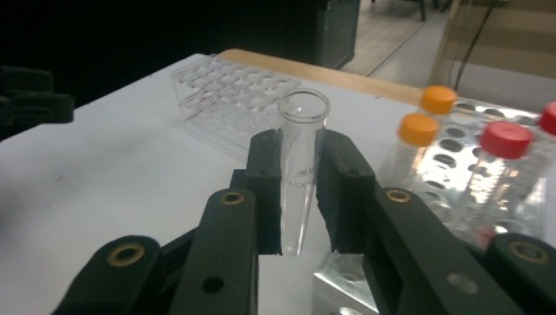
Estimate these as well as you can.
Please determine whether point column 63, row 194 is closer to the camera than point column 380, row 226. Yes or no? -> no
What's the z-distance of point column 446, row 173 from the camera? A rough figure will do. -> Around 0.21 metres.
depth from camera for point column 324, row 37
A rough figure will do. -> Depth: 1.61 metres.
Answer this for the image: point column 167, row 281 closer to the camera than point column 108, row 78? Yes or no? -> yes
Say the depth of point column 37, row 227. A rough figure will do. -> I'd estimate 0.28 metres.
